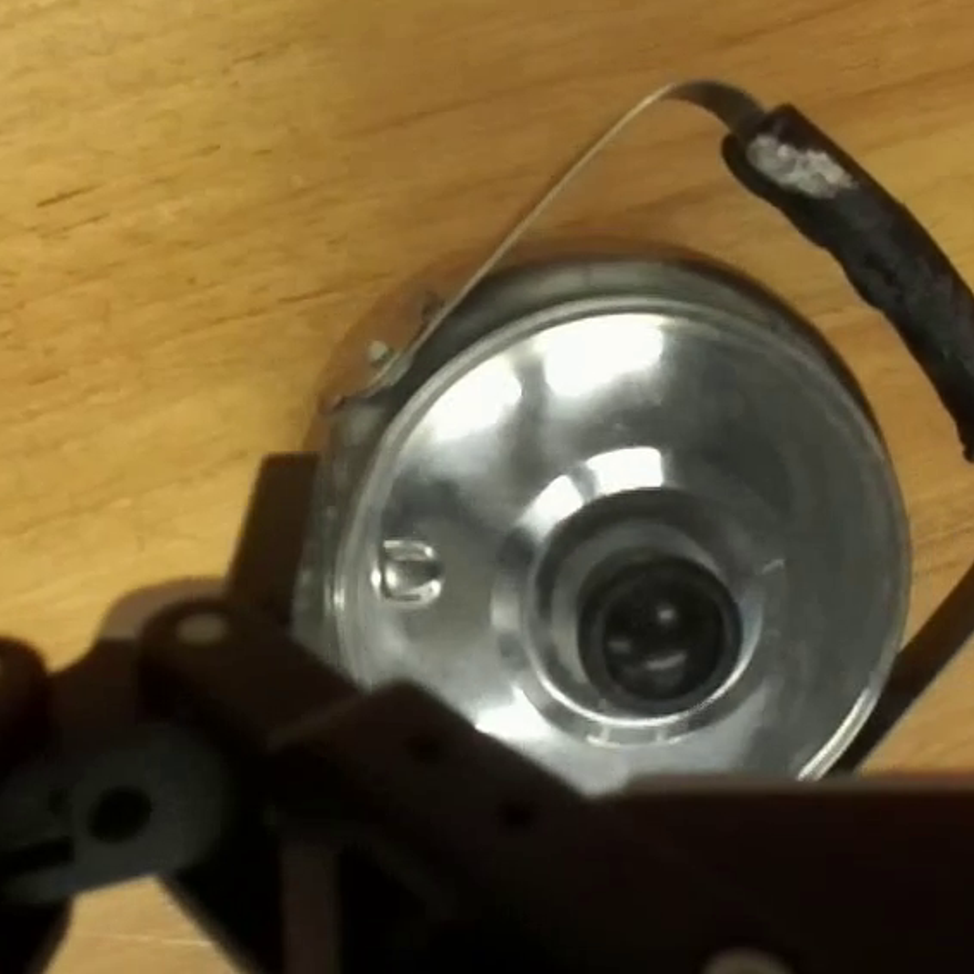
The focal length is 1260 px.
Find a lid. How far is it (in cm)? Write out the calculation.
Location: (620, 558)
Opposite edges: (387, 404), (895, 646)
Span in the image = √((895 − 387)² + (646 − 404)²) = 563 px
Real span ≈ 9.9 cm
Depth = focal length × real span ÷ span in the image = 1260 × 9.9 ÷ 563 = 22.2 cm
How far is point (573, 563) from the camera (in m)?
0.211
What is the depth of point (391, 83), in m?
0.265
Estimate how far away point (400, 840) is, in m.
0.083
